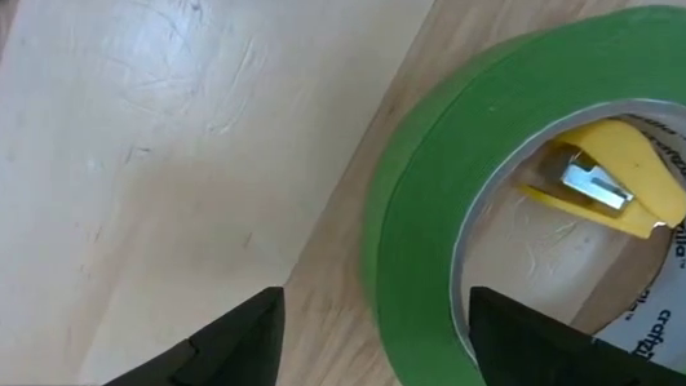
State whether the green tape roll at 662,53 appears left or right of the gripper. right
